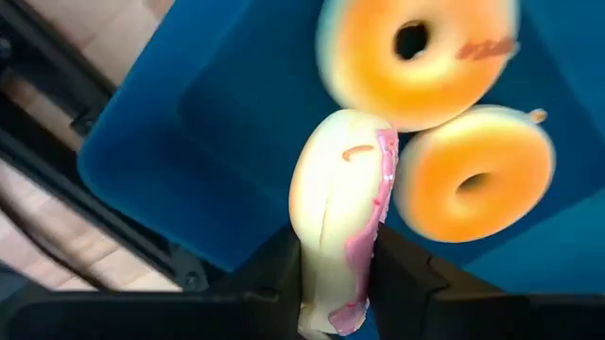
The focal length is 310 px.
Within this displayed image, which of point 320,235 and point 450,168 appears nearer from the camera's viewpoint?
point 320,235

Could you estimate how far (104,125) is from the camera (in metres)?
0.112

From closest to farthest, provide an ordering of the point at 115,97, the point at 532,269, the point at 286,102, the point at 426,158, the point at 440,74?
the point at 115,97 < the point at 440,74 < the point at 426,158 < the point at 286,102 < the point at 532,269

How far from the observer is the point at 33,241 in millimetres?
235

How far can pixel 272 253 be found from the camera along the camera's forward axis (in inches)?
2.92

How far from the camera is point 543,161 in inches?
6.00

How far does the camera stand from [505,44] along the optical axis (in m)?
0.125

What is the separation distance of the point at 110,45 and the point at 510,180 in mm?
224

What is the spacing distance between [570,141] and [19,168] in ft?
1.112

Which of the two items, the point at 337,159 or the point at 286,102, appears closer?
the point at 337,159

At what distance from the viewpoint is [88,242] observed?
23.6cm

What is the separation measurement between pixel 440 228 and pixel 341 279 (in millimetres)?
118

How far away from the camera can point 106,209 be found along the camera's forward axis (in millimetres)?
196

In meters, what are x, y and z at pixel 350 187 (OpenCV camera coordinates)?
(0.012, 0.004, 0.082)

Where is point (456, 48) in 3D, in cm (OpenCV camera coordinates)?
(6.3, -5.2, 12.7)

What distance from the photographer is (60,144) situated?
0.615 feet

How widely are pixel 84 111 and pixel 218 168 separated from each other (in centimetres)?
7.6
